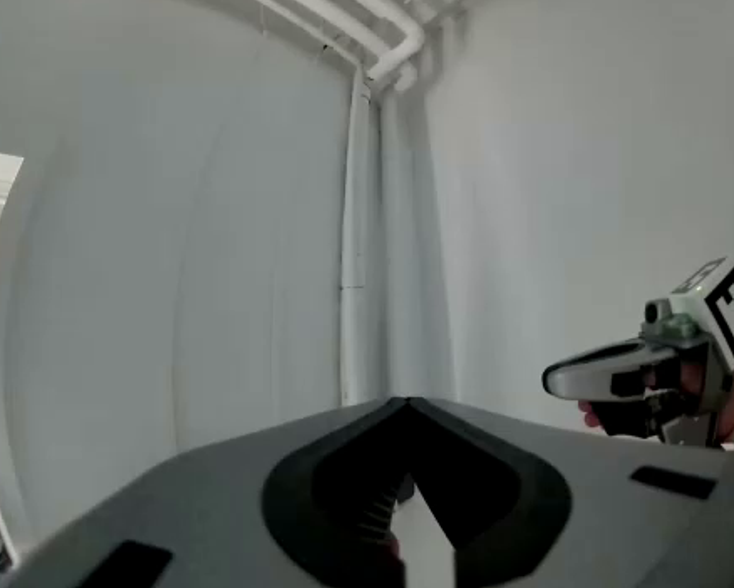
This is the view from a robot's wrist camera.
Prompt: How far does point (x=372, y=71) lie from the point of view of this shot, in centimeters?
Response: About 103 cm from the camera.

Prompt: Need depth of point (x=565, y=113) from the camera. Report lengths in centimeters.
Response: The depth is 71 cm.

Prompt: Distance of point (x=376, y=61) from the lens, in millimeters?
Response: Approximately 1034 mm.

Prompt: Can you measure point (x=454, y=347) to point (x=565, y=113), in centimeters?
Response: Close to 114 cm.

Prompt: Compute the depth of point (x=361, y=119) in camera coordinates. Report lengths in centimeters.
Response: Depth: 102 cm.

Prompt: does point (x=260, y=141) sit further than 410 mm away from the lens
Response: Yes

